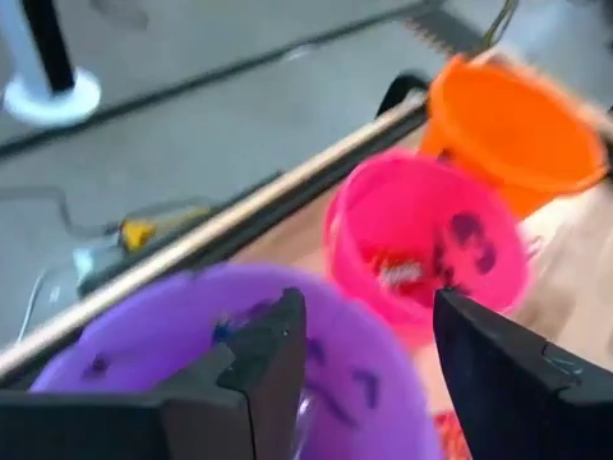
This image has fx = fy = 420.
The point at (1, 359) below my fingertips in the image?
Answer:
yes
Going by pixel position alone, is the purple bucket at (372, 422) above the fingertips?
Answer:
no
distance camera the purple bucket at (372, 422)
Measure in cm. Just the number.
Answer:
23.8
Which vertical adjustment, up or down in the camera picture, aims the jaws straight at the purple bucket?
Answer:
down
